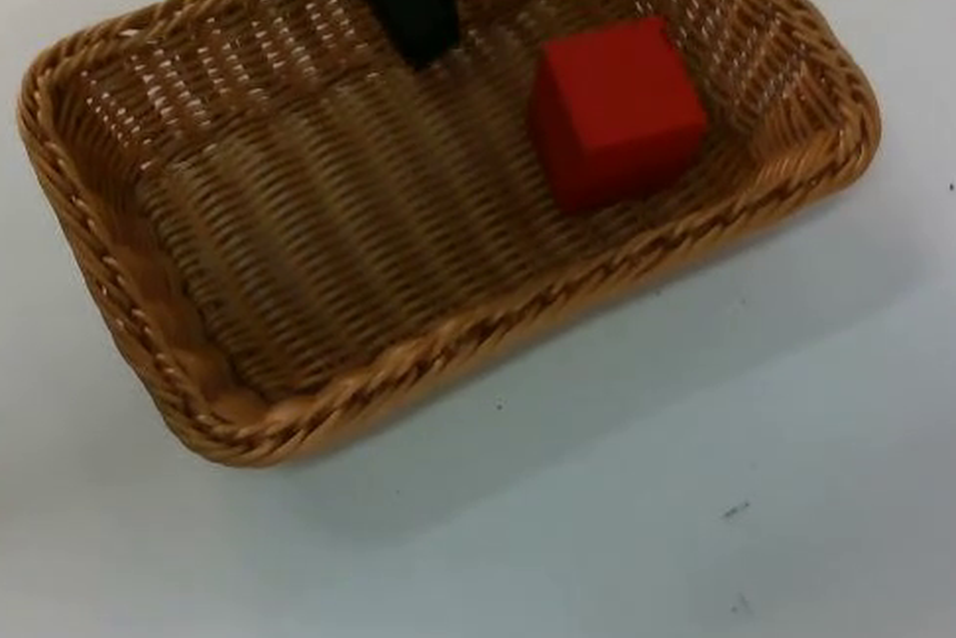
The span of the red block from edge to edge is 67 mm.
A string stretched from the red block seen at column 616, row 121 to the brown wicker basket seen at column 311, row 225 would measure 130 mm.
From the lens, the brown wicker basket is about 498 mm away.
